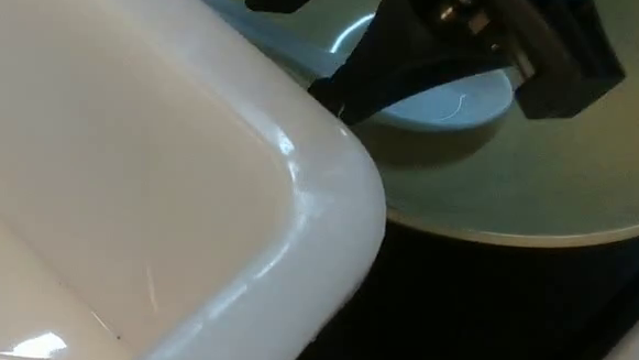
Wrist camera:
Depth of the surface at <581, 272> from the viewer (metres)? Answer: 0.385m.
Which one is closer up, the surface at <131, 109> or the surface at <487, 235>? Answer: The surface at <131, 109>.
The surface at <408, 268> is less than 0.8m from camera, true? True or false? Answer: True.
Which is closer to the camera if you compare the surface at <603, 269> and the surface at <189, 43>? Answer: The surface at <189, 43>.
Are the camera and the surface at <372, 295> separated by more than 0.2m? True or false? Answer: True.
